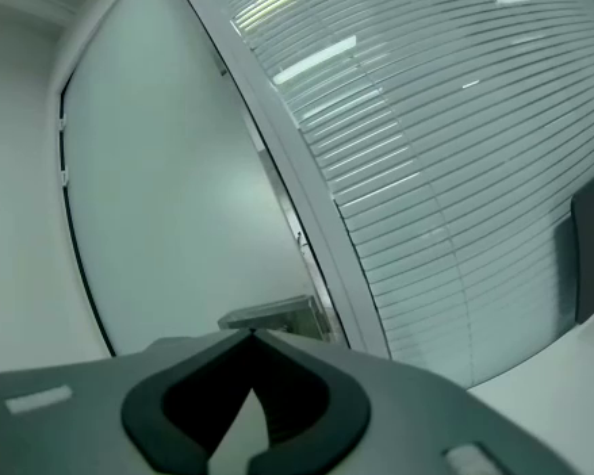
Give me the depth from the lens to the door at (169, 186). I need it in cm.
around 37.9 cm
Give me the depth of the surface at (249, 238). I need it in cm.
around 35.8 cm
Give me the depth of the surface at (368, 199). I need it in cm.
around 30.5 cm
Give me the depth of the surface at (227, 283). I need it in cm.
around 37.7 cm
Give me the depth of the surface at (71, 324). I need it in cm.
around 47.6 cm
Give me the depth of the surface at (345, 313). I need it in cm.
around 32.0 cm
